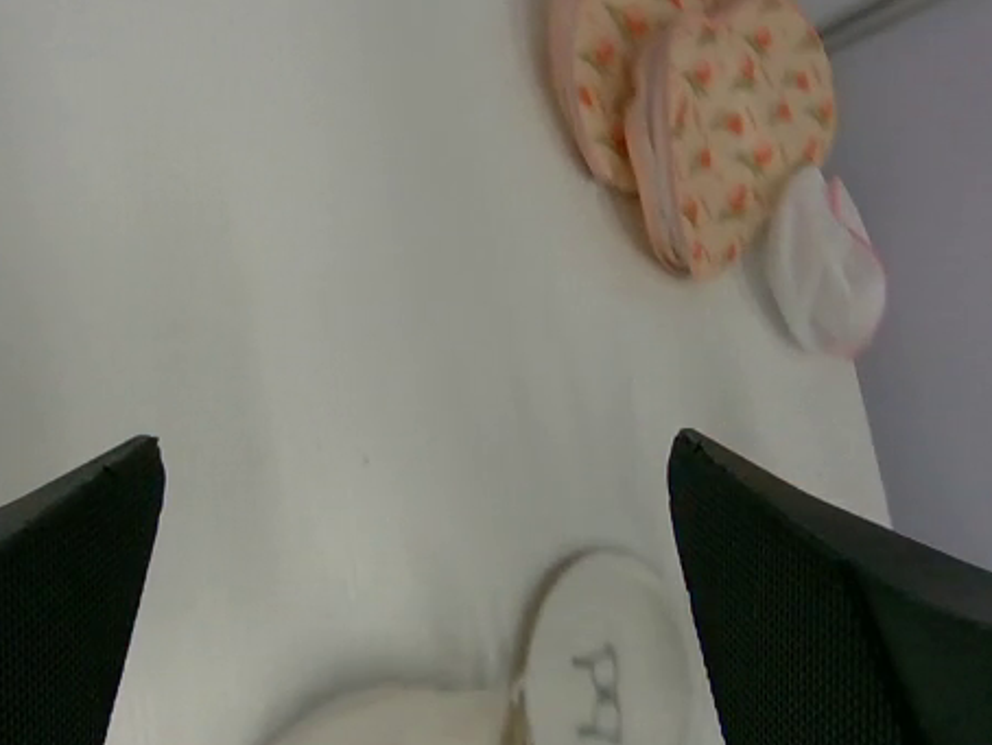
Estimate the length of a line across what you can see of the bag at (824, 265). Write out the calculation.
True size: about 8.8 cm
Edge pixels: (771, 290), (871, 245)
Size in pixels = sqrt((871 - 771)^2 + (290 - 245)^2) = 110 px
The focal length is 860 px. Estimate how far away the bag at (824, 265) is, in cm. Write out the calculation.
Distance from the camera = focal length * true size / size in pixels = 860 * 8.8 / 110 = 68.8 cm
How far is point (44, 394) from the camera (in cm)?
35.3
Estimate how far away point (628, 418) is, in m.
0.576
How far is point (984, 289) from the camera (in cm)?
76.6
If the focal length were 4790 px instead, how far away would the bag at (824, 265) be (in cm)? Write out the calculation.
Distance from the camera = focal length * true size / size in pixels = 4790 * 8.8 / 110 = 383.2 cm
